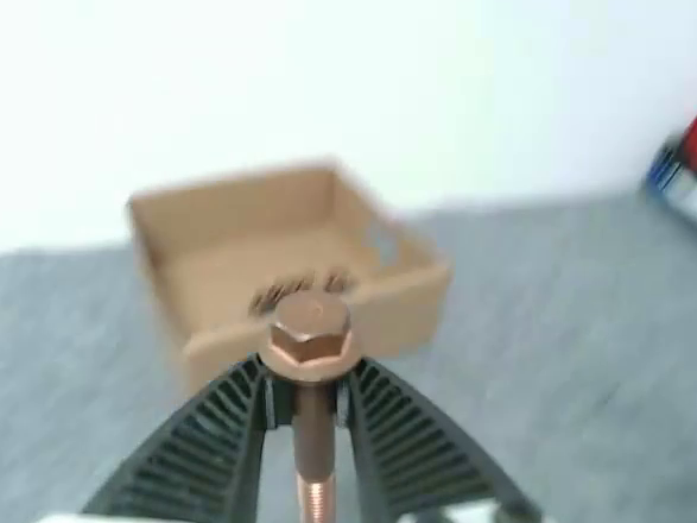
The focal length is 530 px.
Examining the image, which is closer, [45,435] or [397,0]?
[45,435]

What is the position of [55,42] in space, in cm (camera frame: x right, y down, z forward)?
(-21.7, -16.2, 39.5)

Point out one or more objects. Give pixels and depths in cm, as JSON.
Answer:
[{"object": "copper bolt", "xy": [309, 338], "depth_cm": 11.2}]

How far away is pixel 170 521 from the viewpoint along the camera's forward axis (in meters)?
0.078

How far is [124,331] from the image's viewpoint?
1.333 ft

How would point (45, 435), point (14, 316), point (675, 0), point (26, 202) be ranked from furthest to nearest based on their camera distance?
point (675, 0)
point (26, 202)
point (14, 316)
point (45, 435)

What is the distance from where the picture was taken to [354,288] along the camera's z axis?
47.2 cm

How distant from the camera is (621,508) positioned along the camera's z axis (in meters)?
0.325

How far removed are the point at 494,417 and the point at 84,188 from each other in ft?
1.248

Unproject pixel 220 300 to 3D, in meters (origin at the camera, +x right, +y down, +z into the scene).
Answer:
(-0.107, 0.032, 0.443)

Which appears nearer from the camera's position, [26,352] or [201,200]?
[26,352]

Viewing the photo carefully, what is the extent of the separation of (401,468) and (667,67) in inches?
26.12

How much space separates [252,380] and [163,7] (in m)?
0.386

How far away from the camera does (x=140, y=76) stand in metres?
0.429

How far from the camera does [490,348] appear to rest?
427mm

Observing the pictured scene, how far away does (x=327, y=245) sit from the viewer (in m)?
0.521

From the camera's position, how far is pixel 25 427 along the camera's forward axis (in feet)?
1.079

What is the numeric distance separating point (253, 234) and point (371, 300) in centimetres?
19.3
